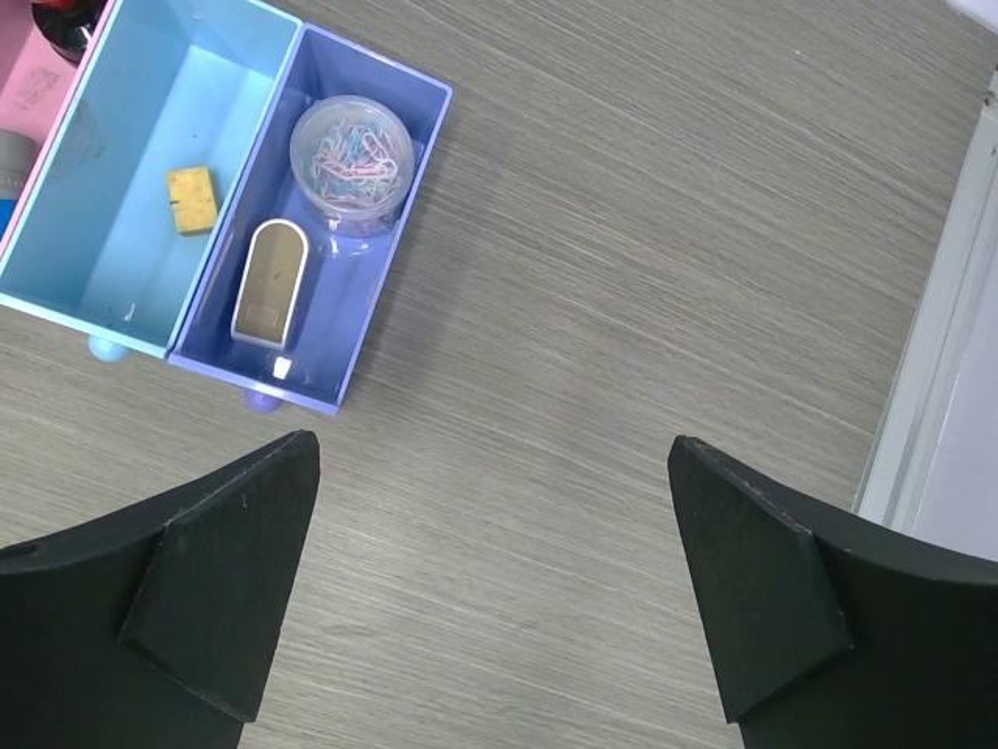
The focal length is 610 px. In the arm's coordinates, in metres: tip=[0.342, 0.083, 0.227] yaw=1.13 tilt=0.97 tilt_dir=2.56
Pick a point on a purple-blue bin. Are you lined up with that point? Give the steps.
Purple-blue bin: at (306, 375)
Spot straight below the gripper: (423, 434)
Error right in the picture ≈ -0.066 m
Error up in the picture ≈ 0.033 m
Picture right, in the arm's axes = (cos(yaw), sin(yaw)) = (cos(1.13), sin(1.13)) = (0.427, 0.904)
Picture up, in the arm's axes = (-sin(yaw), cos(yaw)) = (-0.904, 0.427)
Move = error right * picture right + error up * picture up = -0.066 * (0.427, 0.904) + 0.033 * (-0.904, 0.427) = (-0.058, -0.046) m
New position = tip + move = (0.342, 0.083) + (-0.058, -0.046) = (0.284, 0.037) m
Length of the move = sqrt((-0.058)^2 + (-0.046)^2) = 0.074 m
Lined up (within 0.02 m)? 0.074 >= 0.02, so no
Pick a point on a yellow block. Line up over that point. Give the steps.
Yellow block: at (192, 194)
Spot straight below the gripper: (423, 434)
Error right in the picture ≈ -0.126 m
Error up in the picture ≈ 0.125 m
Picture right, in the arm's axes = (cos(yaw), sin(yaw)) = (cos(1.13), sin(1.13)) = (0.427, 0.904)
Picture up, in the arm's axes = (-sin(yaw), cos(yaw)) = (-0.904, 0.427)
Move = error right * picture right + error up * picture up = -0.126 * (0.427, 0.904) + 0.125 * (-0.904, 0.427) = (-0.167, -0.061) m
New position = tip + move = (0.342, 0.083) + (-0.167, -0.061) = (0.175, 0.022) m
Length of the move = sqrt((-0.167)^2 + (-0.061)^2) = 0.178 m
Already lined up (within 0.02 m)? 0.178 >= 0.02, so no
